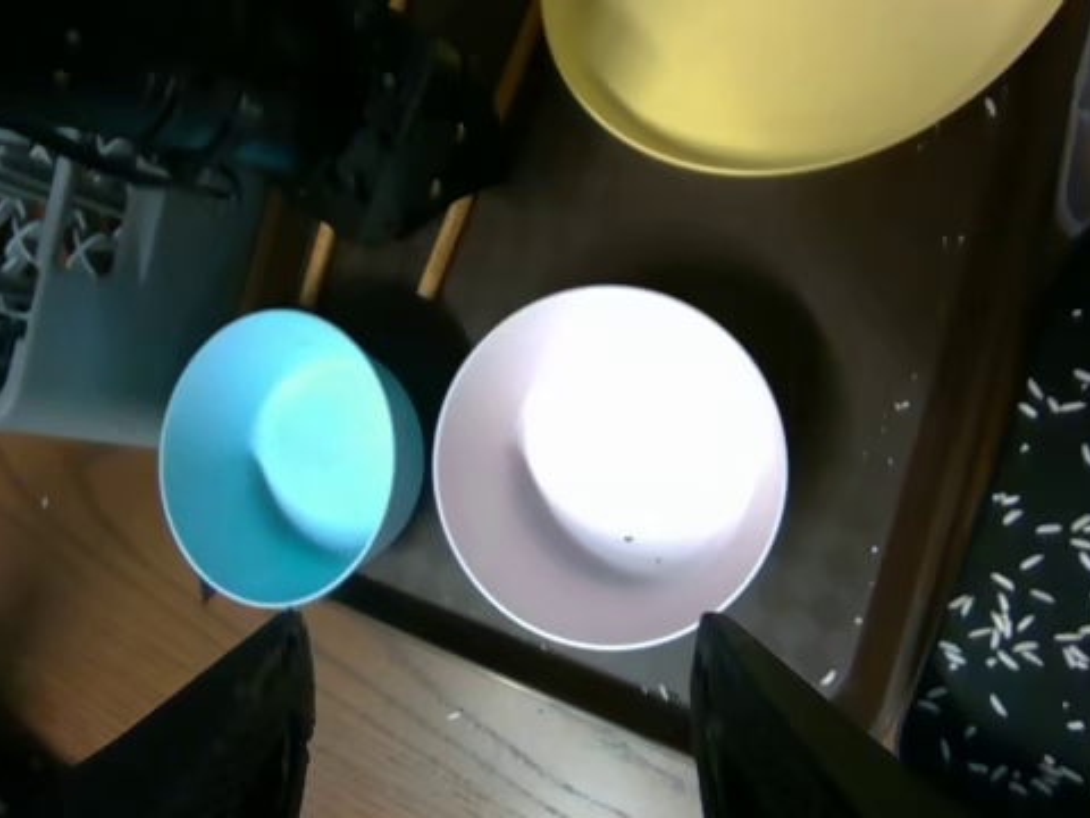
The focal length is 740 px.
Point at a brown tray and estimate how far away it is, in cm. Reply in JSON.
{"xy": [859, 264], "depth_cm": 26.0}
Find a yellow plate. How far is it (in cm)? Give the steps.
Pixel: (743, 87)
Edge pixels: (571, 87), (984, 87)
Size in the image = 984 - 571 = 413 px
True size ≈ 14.3 cm
Depth = focal length · true size / size in the image = 740 · 14.3 / 413 = 25.6 cm
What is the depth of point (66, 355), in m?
0.30
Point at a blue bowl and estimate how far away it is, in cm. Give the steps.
Pixel: (289, 430)
Edge pixels: (197, 352), (363, 560)
Size in the image = √((363 - 197)² + (560 - 352)²) = 266 px
True size ≈ 11.5 cm
Depth = focal length · true size / size in the image = 740 · 11.5 / 266 = 32.0 cm
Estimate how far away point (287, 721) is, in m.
0.09
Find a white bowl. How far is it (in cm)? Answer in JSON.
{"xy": [614, 444], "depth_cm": 28.5}
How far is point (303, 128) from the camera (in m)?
0.22
